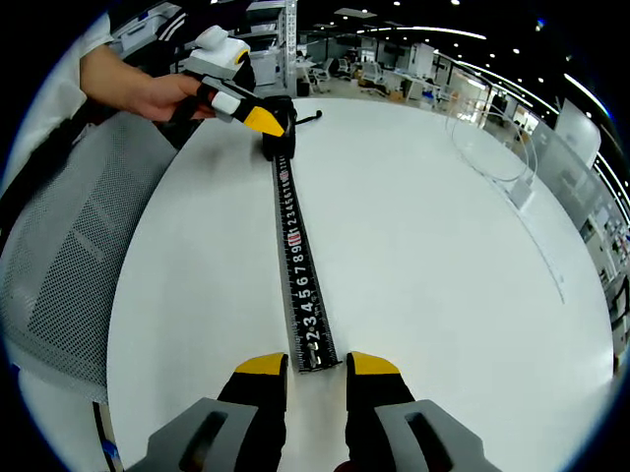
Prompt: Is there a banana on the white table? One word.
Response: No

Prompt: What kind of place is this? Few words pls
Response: An open-plan office or lab

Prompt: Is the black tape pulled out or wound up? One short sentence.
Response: The tape is pulled out across the table.

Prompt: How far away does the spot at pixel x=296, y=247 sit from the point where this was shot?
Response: 17.0 cm

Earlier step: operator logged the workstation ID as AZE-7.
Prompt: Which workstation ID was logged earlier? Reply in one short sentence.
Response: The logged workstation ID was AZE-7.

